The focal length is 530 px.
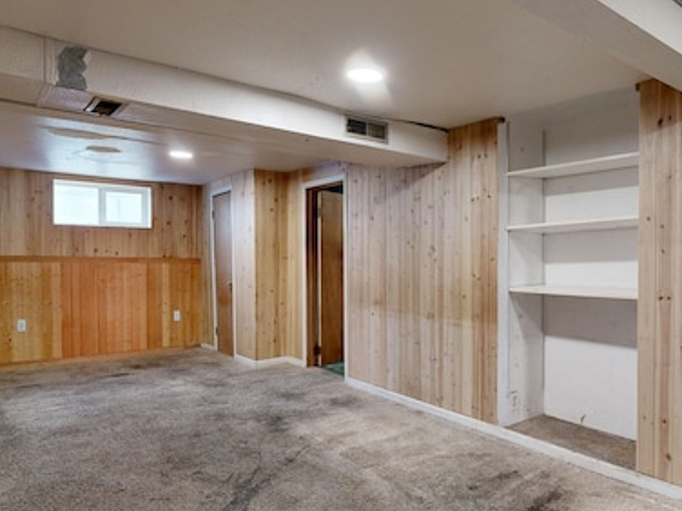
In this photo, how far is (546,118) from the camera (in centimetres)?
372

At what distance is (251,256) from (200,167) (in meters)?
1.12

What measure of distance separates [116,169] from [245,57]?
407cm

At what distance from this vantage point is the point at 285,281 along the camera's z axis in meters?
6.28

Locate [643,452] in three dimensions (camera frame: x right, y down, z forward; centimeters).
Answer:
(165, 108, 279)

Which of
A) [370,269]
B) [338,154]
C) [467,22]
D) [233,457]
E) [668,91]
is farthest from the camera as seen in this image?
[370,269]

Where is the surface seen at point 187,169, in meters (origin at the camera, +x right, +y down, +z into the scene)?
(-1.68, -0.95, 6.03)

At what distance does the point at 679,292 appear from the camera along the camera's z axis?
8.69 feet

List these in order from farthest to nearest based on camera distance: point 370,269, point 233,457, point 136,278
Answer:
point 136,278
point 370,269
point 233,457

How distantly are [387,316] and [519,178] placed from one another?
1655mm

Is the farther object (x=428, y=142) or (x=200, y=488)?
(x=428, y=142)

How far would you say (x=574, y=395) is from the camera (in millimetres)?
3749

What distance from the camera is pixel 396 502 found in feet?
8.67

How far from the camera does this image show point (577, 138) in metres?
3.70

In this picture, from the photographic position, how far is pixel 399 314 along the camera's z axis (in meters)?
4.52

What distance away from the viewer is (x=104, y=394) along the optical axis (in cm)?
486

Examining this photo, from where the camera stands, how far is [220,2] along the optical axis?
207cm

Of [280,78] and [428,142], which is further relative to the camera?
[428,142]

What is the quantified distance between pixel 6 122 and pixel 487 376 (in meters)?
3.92

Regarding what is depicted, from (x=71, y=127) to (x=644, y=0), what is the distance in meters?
3.79

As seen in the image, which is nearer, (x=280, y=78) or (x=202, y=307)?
(x=280, y=78)

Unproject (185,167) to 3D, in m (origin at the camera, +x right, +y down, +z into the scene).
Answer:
(-1.67, -0.95, 5.90)

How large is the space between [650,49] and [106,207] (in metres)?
6.45
